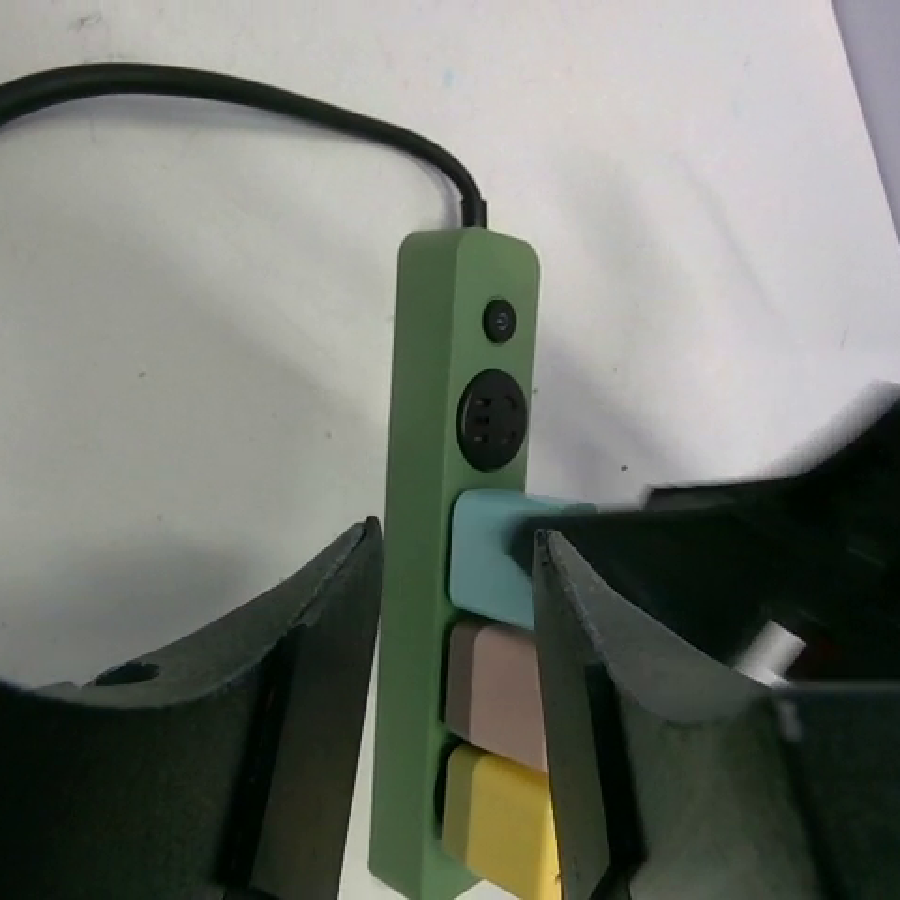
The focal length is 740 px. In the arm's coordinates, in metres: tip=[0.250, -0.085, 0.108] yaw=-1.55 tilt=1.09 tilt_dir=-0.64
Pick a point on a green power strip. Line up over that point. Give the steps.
Green power strip: at (458, 276)
Going straight down, the gripper lands at: (202, 487)
Offset right in the picture ~ 0.074 m
Offset up in the picture ~ 0.066 m
Picture right, in the arm's axes = (cos(yaw), sin(yaw)) = (cos(-1.55), sin(-1.55)) = (0.021, -1.000)
Picture up, in the arm's axes = (-sin(yaw), cos(yaw)) = (1.000, 0.021)
Move = offset right * picture right + offset up * picture up = 0.074 * (0.021, -1.000) + 0.066 * (1.000, 0.021) = (0.068, -0.073) m
Goal = tip + move = (0.250, -0.085) + (0.068, -0.073) = (0.318, -0.158) m
Length of the move = sqrt(0.068**2 + (-0.073)**2) = 0.100 m
Lined up to begin with (within 0.02 m)? 0.100 >= 0.02, so no
